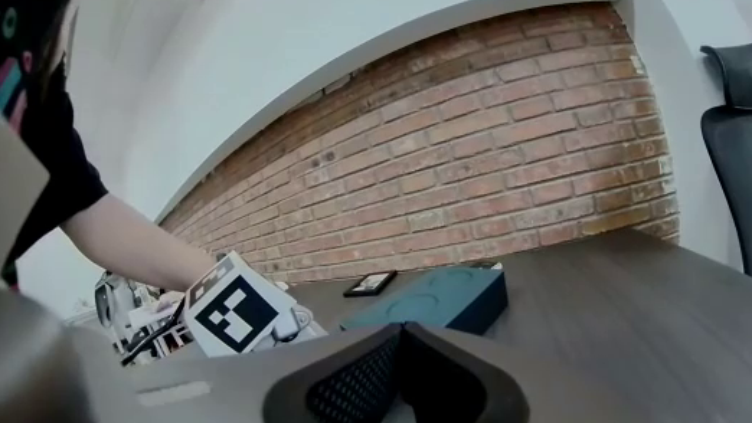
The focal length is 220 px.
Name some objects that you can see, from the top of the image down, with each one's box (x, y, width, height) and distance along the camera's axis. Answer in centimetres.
teal box: [340, 268, 169, 67]; 28.4 cm
small black card: [343, 270, 55, 28]; 61.2 cm

